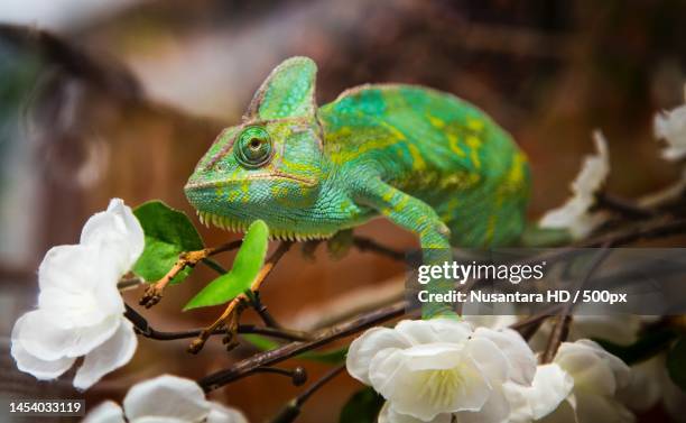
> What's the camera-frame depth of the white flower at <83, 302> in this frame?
11.1 inches
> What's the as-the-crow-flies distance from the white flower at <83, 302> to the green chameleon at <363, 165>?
4.3 inches
